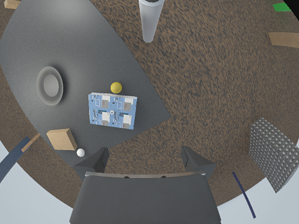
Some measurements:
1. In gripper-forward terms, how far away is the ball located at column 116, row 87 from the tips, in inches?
10.5 inches.
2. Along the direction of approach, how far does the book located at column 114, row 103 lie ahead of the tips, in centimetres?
27.3 centimetres.
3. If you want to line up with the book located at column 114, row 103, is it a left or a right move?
Left.
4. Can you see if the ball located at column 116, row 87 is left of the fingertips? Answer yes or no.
Yes.
